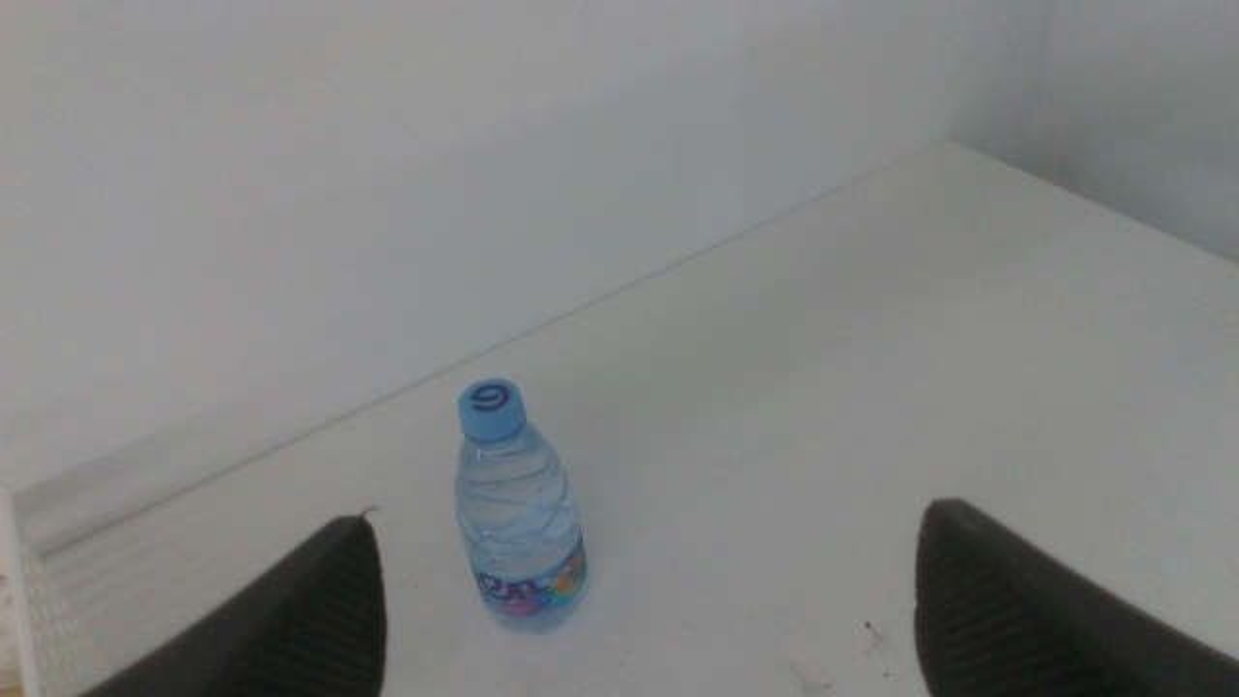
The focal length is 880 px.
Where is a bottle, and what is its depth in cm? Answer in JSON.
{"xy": [517, 508], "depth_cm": 43.9}
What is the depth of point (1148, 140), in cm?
87.4
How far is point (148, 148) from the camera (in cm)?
50.0
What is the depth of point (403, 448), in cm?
64.7
